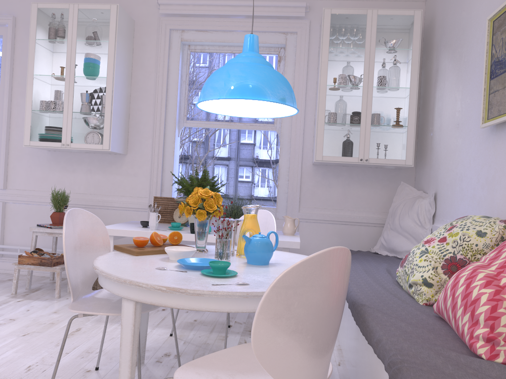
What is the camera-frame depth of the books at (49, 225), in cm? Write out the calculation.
Opposite edges: (36, 224), (62, 227)
Real size parallel to the image plane ≈ 23.1 cm
Apparent size = √((62 - 36)² + (227 - 224)²) = 26 px
Focal length ≈ 440 px
Distance from the camera = focal length · real size / apparent size = 440 · 23.1 / 26 = 390.9 cm
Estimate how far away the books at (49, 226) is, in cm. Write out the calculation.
Opposite edges: (36, 225), (62, 227)
Real size parallel to the image plane ≈ 23.4 cm
Apparent size = √((62 - 36)² + (227 - 225)²) = 26 px
Distance from the camera = focal length · real size / apparent size = 440 · 23.4 / 26 = 396.0 cm
